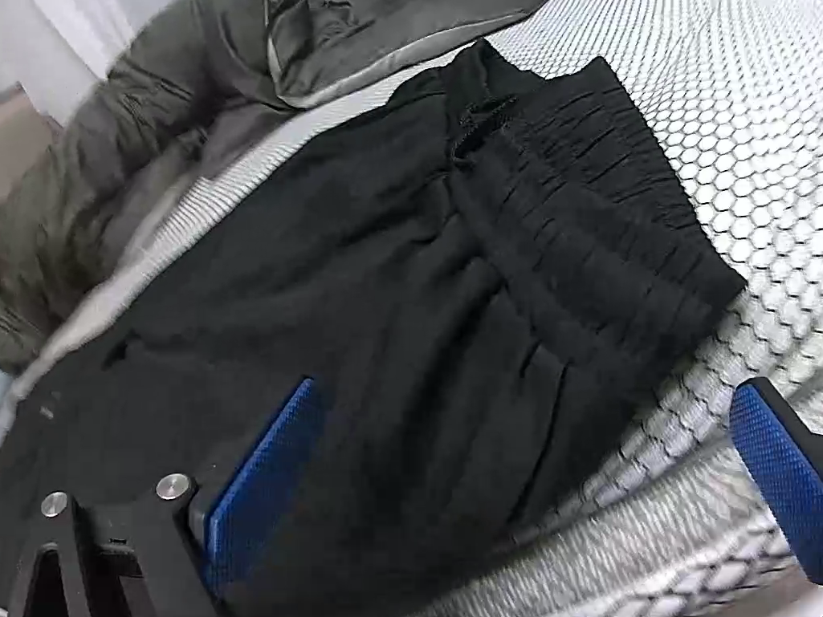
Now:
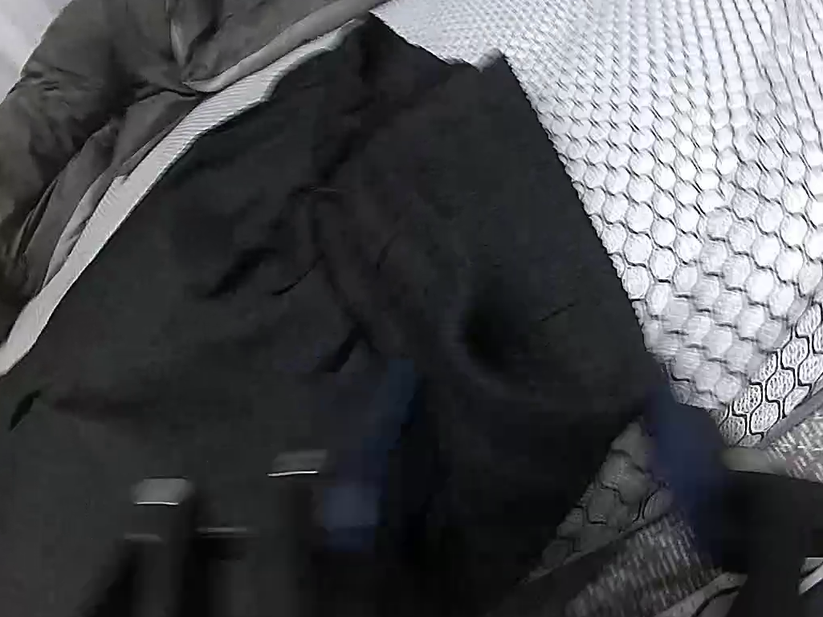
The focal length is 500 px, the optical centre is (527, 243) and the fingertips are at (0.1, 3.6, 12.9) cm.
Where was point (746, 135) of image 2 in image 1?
[816, 136]
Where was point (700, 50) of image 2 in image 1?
[777, 77]
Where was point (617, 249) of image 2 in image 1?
[707, 221]
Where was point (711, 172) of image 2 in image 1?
[789, 162]
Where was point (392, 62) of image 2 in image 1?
[511, 78]
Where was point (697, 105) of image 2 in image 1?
[777, 118]
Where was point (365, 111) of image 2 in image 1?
[495, 110]
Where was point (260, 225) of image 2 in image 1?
[398, 196]
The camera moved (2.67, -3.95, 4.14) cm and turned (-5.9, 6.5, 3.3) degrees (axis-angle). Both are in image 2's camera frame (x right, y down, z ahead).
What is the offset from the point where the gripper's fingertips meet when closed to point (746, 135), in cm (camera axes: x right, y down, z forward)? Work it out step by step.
Same point in image 1: (816, 136)
Lens distortion: too large to triangulate
Depth ≈ 17.2 cm
Right of the camera ≈ 8.2 cm
Down from the camera ≈ -4.1 cm
From the fingertips = (right, down, depth) − fingertips = (8.2, -4.1, 17.2) − (0.1, 3.6, 12.9) = (8.1, -7.7, 4.3) cm
If I closed now, would that point be between the fingertips? no
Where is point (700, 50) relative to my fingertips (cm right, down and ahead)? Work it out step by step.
Same point in image 1: (777, 77)
Lens distortion: too large to triangulate
Depth ≈ 21.4 cm
Right of the camera ≈ 8.2 cm
Down from the camera ≈ -9.2 cm
From the fingertips = (right, down, depth) − fingertips = (8.2, -9.2, 21.4) − (0.1, 3.6, 12.9) = (8.1, -12.8, 8.5) cm
If I closed now, would that point be between the fingertips? no
